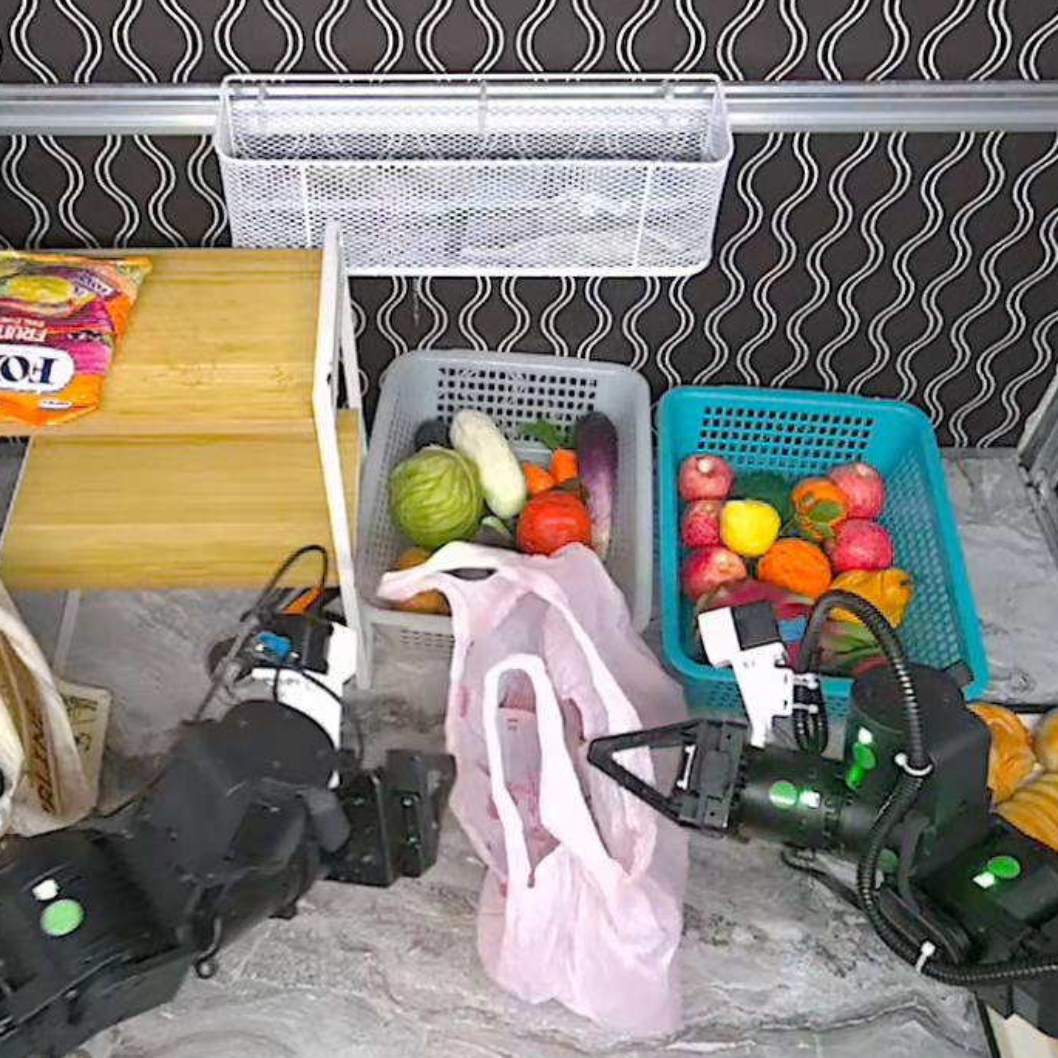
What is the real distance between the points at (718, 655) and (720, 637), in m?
0.012
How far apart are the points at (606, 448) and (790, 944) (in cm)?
49.6
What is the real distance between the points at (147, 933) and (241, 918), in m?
0.059
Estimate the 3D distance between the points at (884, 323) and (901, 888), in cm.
71.3
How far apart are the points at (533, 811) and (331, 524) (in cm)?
31.7
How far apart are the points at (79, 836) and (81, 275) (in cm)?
46.1
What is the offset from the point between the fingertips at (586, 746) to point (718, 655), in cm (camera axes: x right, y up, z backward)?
7.9, 6.0, 2.5
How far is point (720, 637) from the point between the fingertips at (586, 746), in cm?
11.0
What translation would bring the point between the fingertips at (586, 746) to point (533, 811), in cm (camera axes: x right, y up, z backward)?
-4.4, -1.8, 11.3
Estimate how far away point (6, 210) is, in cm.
105.8
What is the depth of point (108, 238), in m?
1.079
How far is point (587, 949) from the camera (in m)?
0.701
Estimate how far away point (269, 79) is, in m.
0.960
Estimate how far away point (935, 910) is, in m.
0.593
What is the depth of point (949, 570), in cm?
100.5
